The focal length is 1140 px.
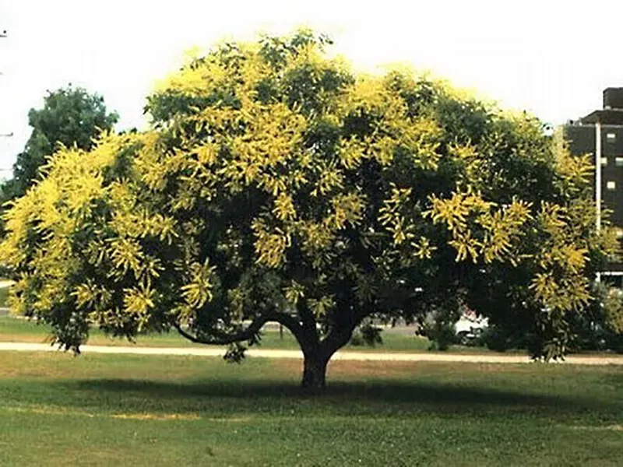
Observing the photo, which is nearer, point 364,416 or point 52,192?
point 364,416

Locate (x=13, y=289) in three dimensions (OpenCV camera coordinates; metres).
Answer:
(-5.40, 1.02, 20.58)

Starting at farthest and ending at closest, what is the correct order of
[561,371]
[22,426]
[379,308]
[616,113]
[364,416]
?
[616,113] > [561,371] > [379,308] > [364,416] > [22,426]

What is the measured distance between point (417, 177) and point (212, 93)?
3591 mm

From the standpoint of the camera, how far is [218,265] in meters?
18.7

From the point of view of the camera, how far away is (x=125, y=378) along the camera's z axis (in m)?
23.1

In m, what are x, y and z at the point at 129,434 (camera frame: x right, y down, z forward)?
(-2.05, 2.27, 12.78)

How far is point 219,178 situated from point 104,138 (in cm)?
332

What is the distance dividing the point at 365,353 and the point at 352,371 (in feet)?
23.8

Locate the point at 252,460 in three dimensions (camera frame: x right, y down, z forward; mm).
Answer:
(-568, 2193, 10969)

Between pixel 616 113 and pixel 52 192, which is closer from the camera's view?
pixel 52 192

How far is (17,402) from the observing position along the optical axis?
57.9ft

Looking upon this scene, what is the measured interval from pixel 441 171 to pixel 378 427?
499cm

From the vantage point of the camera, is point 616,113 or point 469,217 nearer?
point 469,217

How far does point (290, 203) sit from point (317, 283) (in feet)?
4.77

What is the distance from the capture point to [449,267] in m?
18.3

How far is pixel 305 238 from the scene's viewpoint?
57.2 ft

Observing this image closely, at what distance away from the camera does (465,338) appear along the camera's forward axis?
1533 inches

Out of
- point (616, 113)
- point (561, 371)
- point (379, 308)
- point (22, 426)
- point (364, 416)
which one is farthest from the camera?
point (616, 113)

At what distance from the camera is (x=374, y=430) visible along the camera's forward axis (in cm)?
1376

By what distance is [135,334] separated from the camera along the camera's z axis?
18.7 meters

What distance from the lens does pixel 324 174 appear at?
17.5 meters

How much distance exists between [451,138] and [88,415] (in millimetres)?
7130
